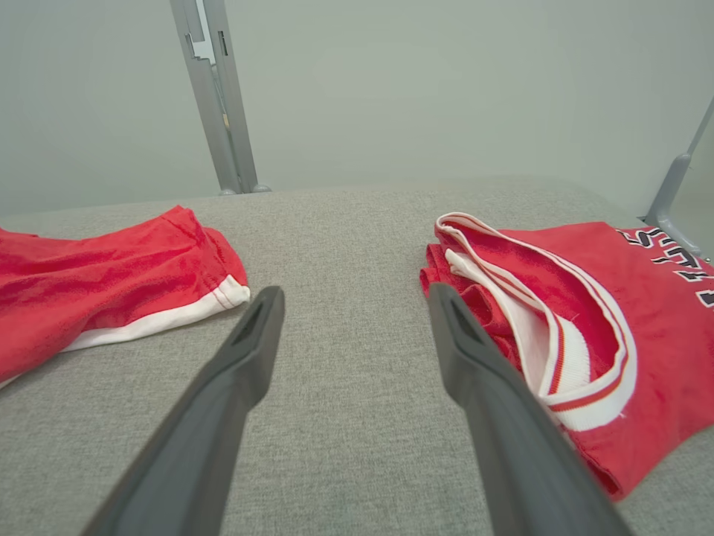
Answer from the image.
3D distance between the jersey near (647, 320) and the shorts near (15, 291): 38.6 centimeters
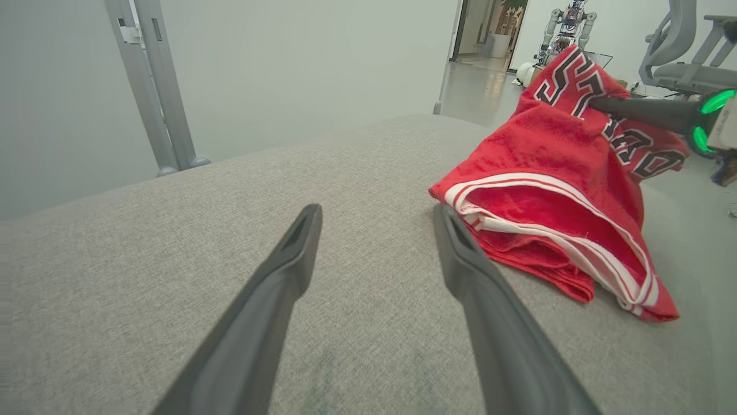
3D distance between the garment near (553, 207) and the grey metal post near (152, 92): 63.3 centimeters
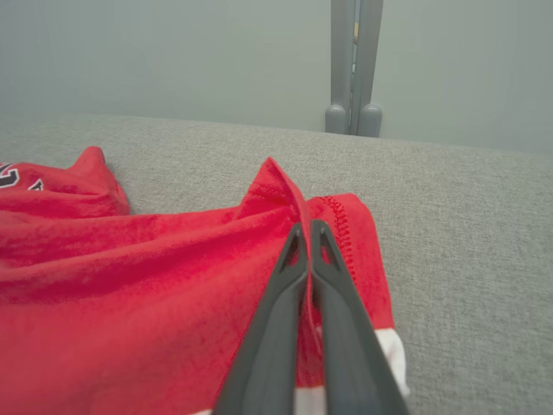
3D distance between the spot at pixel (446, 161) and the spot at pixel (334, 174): 8.8 centimeters
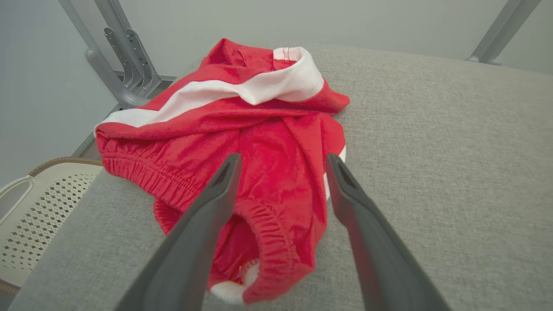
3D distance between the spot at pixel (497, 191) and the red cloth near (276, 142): 16.5 centimeters
